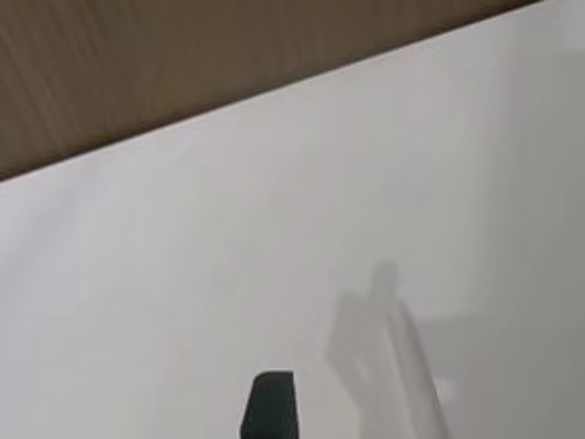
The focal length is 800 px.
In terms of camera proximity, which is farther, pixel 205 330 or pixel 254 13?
pixel 254 13

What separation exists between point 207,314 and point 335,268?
0.168 feet

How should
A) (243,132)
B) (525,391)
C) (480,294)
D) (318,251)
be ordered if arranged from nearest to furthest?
(525,391) < (480,294) < (318,251) < (243,132)

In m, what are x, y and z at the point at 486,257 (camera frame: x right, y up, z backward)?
(0.076, -0.015, -0.303)

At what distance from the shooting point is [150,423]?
11.05 inches

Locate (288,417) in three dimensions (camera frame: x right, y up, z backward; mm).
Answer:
(-1, -41, -165)

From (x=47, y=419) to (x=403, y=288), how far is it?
0.133 m

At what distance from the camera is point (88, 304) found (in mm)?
326

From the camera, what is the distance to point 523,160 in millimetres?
337

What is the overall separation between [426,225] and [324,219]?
0.043 metres

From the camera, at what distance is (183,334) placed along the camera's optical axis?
30.6cm

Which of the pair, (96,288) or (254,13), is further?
(254,13)

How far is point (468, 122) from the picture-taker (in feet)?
1.186

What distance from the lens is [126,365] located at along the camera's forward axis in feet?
0.986

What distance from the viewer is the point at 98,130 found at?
1.287 feet

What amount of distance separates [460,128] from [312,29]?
3.50 inches

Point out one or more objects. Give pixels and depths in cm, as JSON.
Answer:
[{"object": "straw", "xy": [432, 423], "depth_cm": 25.8}]

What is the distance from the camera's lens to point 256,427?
16.2 cm
